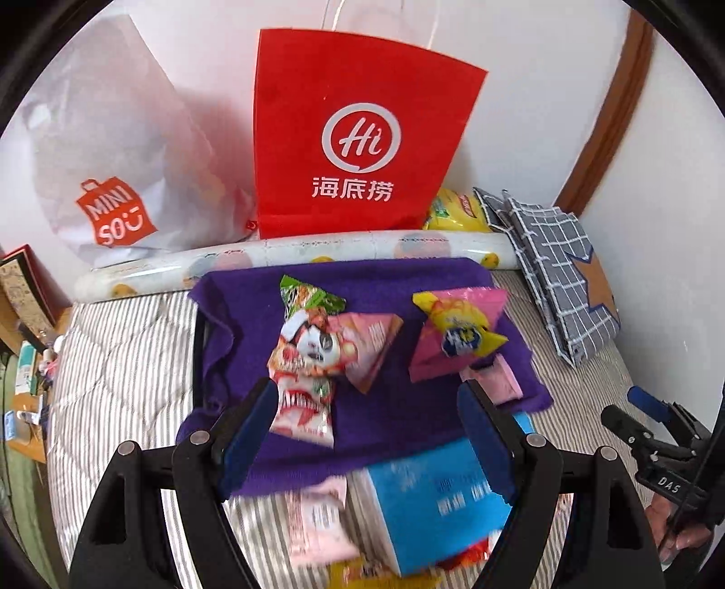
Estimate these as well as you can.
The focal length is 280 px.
sensor-to-surface at (461,184) distance: 18.6 inches
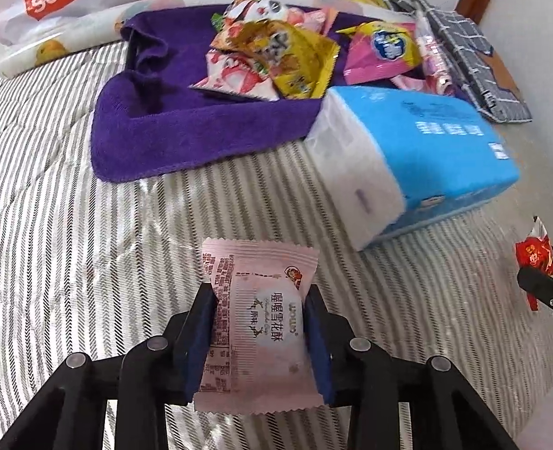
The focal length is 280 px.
sensor-to-surface at (154,355) distance: 2.7 inches
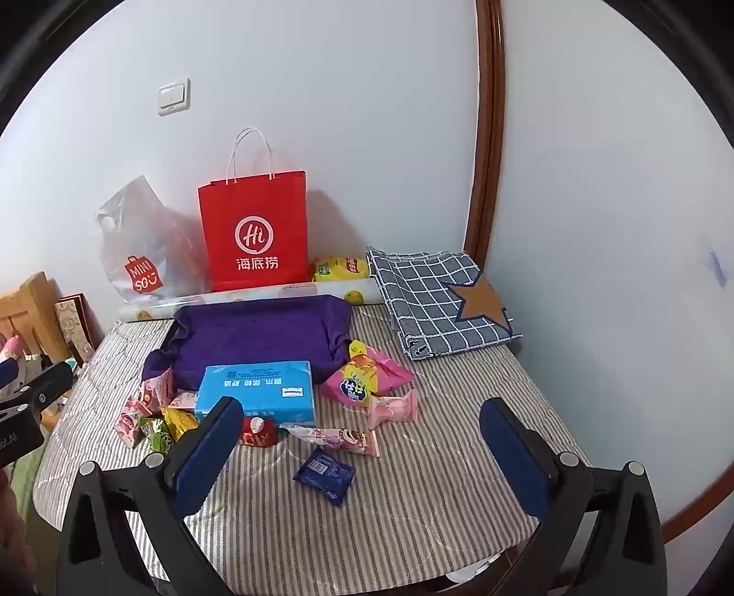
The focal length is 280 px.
sensor-to-surface at (195,132) distance: 18.7 inches
